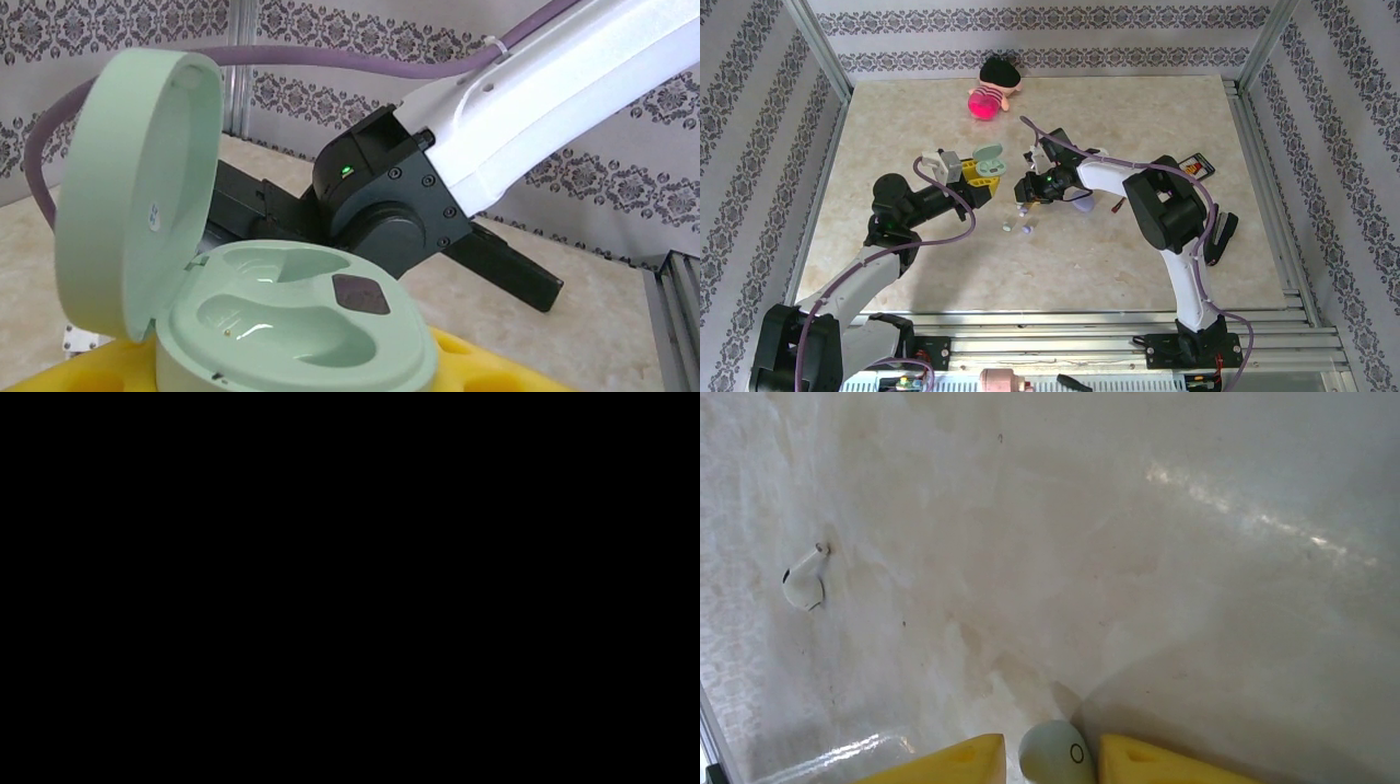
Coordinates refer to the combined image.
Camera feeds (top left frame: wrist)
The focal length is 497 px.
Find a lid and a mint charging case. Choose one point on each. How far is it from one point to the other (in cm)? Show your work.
Lid: pixel (132, 201), depth ~ 6.5 cm
Mint charging case: pixel (298, 354), depth ~ 7.2 cm
Gap across the image ~ 3.1 cm
Depth gap = 7.2 - 6.5 = 0.7 cm
Total distance = sqrt(gap across the image**2 + depth gap**2) = sqrt(3.1**2 + 0.7**2) = 3.2 cm
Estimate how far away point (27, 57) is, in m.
0.576
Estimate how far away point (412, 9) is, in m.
0.752
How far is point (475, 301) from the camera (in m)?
0.531
